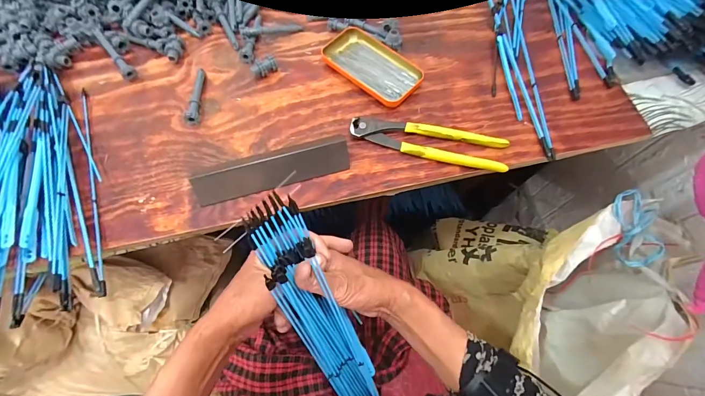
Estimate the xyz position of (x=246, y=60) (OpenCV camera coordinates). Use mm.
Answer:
(-162, -210, 503)

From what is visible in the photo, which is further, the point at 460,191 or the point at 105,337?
the point at 460,191

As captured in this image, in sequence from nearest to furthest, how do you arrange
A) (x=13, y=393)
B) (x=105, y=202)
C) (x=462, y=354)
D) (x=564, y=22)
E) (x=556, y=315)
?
(x=462, y=354)
(x=105, y=202)
(x=564, y=22)
(x=556, y=315)
(x=13, y=393)

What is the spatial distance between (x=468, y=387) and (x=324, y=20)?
0.548m

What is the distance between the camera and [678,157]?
63.6 cm

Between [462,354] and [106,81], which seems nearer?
[462,354]

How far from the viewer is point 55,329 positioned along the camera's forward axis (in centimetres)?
68.8

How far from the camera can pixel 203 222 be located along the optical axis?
15.52 inches

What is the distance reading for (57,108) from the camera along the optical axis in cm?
45.1

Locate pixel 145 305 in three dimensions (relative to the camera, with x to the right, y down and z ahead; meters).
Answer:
(-0.373, 0.193, 0.592)

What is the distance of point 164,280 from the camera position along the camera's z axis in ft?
2.042

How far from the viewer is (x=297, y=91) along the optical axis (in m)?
0.480

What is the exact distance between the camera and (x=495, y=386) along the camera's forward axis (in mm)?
314

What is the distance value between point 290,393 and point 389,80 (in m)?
0.459

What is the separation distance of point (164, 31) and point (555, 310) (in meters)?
0.826

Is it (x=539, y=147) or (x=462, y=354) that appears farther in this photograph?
(x=539, y=147)

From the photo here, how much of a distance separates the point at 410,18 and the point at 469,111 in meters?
0.204

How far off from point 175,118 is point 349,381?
427 millimetres

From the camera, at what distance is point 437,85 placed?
48.7 cm

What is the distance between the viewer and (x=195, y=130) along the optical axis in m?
0.454

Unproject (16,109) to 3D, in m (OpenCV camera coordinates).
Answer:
(-0.427, -0.112, 0.419)

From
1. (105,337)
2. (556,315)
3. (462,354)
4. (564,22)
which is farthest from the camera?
(105,337)

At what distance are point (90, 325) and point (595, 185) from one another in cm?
126.4
